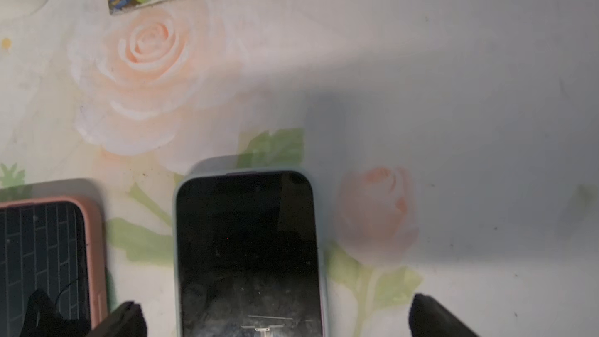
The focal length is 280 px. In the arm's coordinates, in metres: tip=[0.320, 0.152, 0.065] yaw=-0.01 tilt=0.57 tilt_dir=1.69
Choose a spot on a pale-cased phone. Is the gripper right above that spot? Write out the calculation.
Pale-cased phone: at (249, 271)
Spot straight below the gripper: (278, 268)
Error right in the picture ~ -0.016 m
Error up in the picture ~ -0.002 m
Picture right, in the arm's axes = (cos(yaw), sin(yaw)) = (cos(-0.01), sin(-0.01)) = (1.000, -0.010)
Picture up, in the arm's axes = (-sin(yaw), cos(yaw)) = (0.010, 1.000)
Move = error right * picture right + error up * picture up = -0.016 * (1.000, -0.010) + (-0.002) * (0.010, 1.000) = (-0.016, -0.002) m
Goal = tip + move = (0.320, 0.152) + (-0.016, -0.002) = (0.304, 0.150) m
Distance to move = sqrt((-0.016)**2 + (-0.002)**2) = 0.016 m
Lined up (within 0.02 m)? 0.016 < 0.02, so yes
